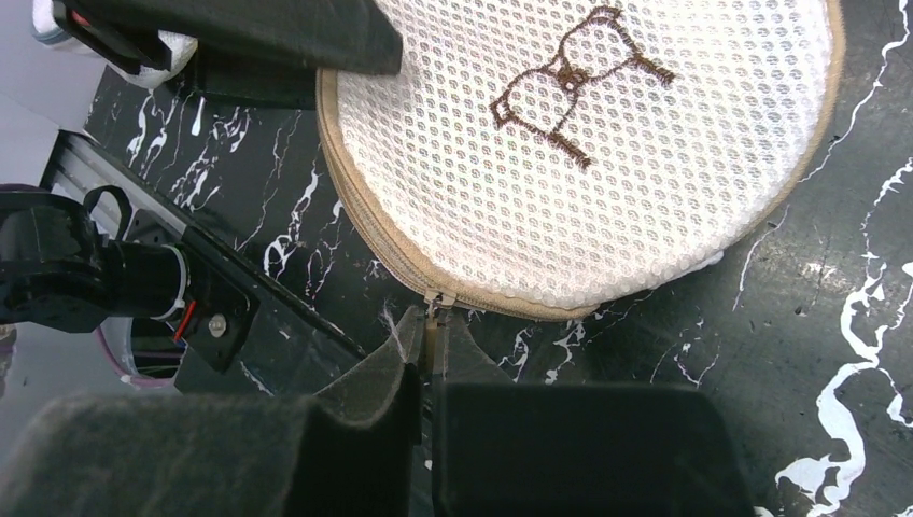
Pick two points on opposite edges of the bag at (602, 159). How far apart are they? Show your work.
Real size ≈ 13.6 cm
Edges: (326, 159), (809, 159)
Apparent size = 809 - 326 = 483 px
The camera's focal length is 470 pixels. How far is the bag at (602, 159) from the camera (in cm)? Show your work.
Distance from the camera = focal length · real size / apparent size = 470 · 13.6 / 483 = 13.2 cm
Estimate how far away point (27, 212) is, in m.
0.301
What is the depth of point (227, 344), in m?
0.376
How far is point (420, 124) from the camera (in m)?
0.146
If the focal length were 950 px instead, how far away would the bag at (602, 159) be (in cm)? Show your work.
Distance from the camera = focal length · real size / apparent size = 950 · 13.6 / 483 = 26.7 cm
